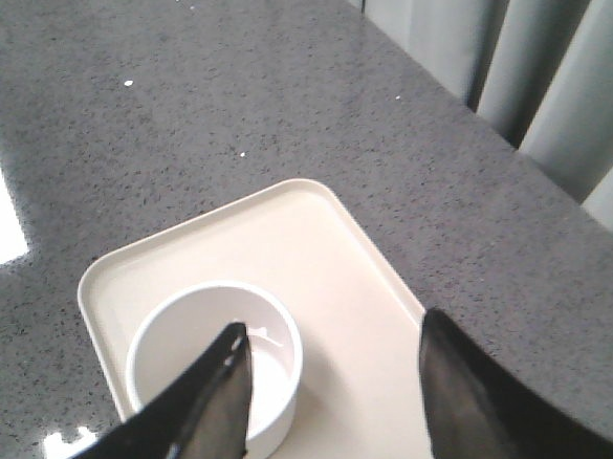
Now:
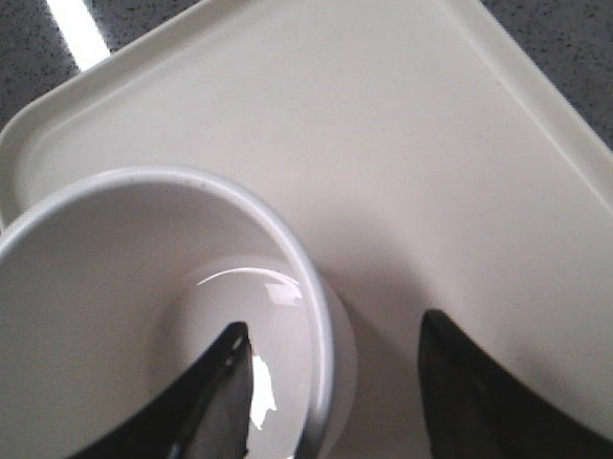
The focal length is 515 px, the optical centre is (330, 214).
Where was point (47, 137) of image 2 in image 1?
[112, 273]
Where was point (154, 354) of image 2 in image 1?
hidden
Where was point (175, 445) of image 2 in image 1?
on the gripper
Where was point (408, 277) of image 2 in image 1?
[322, 357]
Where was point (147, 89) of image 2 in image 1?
[177, 251]
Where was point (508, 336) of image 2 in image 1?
[371, 387]
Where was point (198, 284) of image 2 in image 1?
hidden
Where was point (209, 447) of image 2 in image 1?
on the gripper
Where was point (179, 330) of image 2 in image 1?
hidden
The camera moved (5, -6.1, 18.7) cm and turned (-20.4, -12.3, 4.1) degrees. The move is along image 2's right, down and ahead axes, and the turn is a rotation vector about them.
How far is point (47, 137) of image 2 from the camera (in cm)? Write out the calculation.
Match in image 1: (112, 273)
Lens distortion: small
With the camera's turn undone = (112, 273) rotated by (20.4, 12.3, -4.1) degrees = (229, 100)
Disparity in x = 229 − 47 = 182 px
Pixels from centre = 229 − 330 = -101 px
Depth = (focal length × move right − pixels from centre × move ahead) / disparity = (515 × 5 − (-101) × 18.7) / 182 = (2575 − (-1888.7)) / 182 = 4463.7 / 182 = 24.5 cm
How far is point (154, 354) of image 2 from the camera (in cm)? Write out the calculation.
Match in image 1: hidden, so can't triangulate
Depth by eye ≈ 20.3 cm
